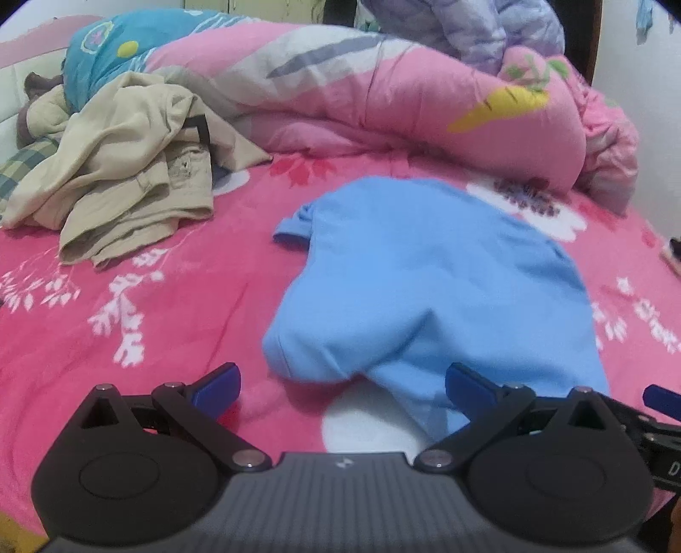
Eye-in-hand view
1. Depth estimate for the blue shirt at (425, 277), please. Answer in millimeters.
Around 237 mm.
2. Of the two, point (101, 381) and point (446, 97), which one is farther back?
Point (446, 97).
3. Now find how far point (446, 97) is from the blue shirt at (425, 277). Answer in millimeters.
Around 359 mm.
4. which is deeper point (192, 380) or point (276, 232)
Point (276, 232).
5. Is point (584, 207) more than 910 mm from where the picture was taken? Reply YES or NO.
NO.
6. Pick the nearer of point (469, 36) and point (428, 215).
Point (428, 215).
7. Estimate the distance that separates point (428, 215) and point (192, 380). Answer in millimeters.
Around 251 mm.
